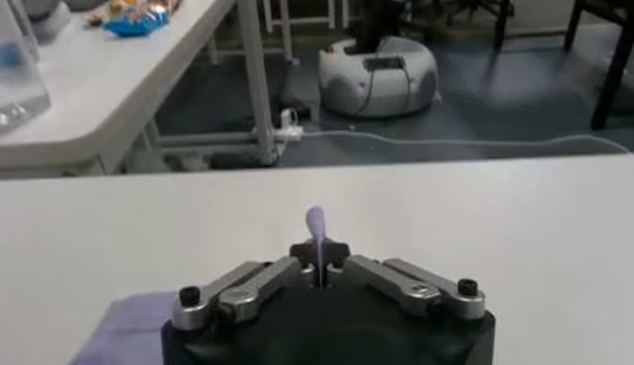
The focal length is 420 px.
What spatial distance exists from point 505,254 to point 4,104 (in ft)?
1.45

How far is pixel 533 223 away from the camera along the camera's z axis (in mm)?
248

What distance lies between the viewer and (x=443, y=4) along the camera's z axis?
3468 millimetres

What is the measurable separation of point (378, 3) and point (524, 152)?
3.080 ft

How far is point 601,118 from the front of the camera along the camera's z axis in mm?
1809

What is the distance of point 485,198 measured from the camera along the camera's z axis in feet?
0.89

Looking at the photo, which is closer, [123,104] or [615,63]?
[123,104]

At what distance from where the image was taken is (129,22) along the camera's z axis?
2.105ft

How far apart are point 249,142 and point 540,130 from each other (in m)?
1.32

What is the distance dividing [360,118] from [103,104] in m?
1.73

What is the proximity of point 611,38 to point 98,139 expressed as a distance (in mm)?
3335

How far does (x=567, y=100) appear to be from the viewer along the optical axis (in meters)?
2.12

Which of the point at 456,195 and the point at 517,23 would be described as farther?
the point at 517,23

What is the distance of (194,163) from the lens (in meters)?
1.76

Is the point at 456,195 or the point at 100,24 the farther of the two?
the point at 100,24

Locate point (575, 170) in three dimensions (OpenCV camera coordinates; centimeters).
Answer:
(18.1, -0.8, 28.8)

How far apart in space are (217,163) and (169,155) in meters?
0.21

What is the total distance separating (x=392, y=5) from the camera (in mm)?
1917

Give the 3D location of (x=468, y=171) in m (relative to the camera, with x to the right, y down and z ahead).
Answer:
(0.107, -0.008, 0.295)

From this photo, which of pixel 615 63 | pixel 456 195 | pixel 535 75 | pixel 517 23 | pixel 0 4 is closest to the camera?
pixel 456 195

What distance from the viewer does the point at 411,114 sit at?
6.923ft

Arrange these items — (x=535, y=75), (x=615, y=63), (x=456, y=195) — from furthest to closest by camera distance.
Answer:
(x=535, y=75) → (x=615, y=63) → (x=456, y=195)

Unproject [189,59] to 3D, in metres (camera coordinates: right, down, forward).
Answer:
(-0.195, -0.188, 0.652)
